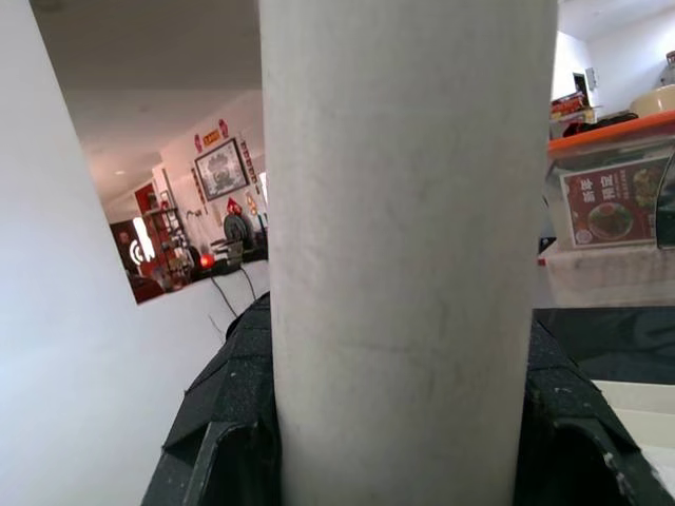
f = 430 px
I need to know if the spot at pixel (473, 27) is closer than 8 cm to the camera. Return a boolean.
True
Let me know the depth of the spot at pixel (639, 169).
About 94.1 cm
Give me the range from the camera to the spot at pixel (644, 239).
About 97.0 cm
